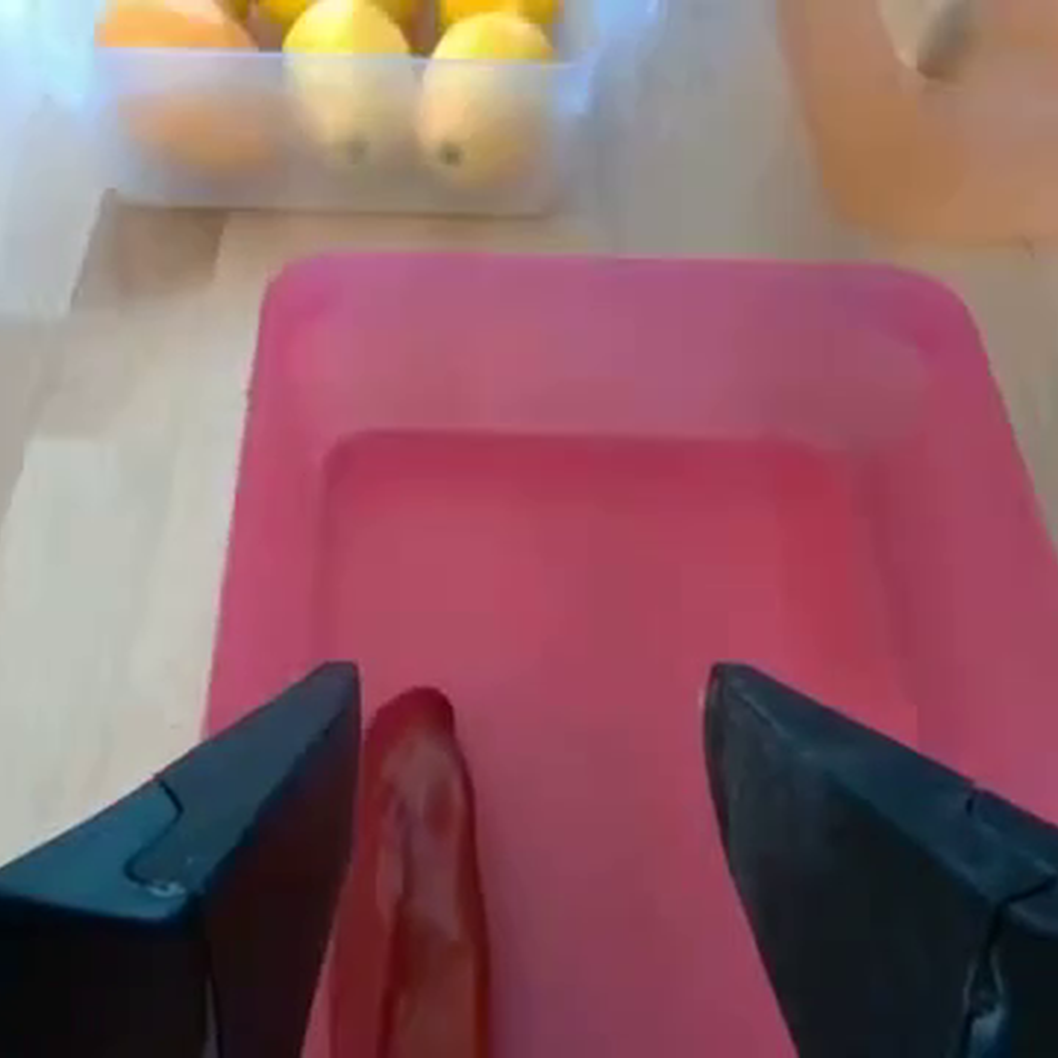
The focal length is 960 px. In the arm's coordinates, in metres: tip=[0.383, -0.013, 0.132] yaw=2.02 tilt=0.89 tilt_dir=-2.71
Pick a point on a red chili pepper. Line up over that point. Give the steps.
Red chili pepper: pixel (409, 971)
Where the gripper would land: (490, 908)
Error right in the image ~ -0.019 m
Error up in the image ~ -0.015 m
Image right, in the arm's axes = (cos(yaw), sin(yaw)) = (cos(2.02), sin(2.02)) = (-0.434, 0.901)
Image up, in the arm's axes = (-sin(yaw), cos(yaw)) = (-0.901, -0.434)
Move = error right * image right + error up * image up = -0.019 * (-0.434, 0.901) + (-0.015) * (-0.901, -0.434) = (0.022, -0.011) m
Goal = tip + move = (0.383, -0.013) + (0.022, -0.011) = (0.405, -0.024) m
Distance to move = sqrt(0.022**2 + (-0.011)**2) = 0.025 m
Lined up to begin with (within 0.02 m)? 0.025 >= 0.02, so no
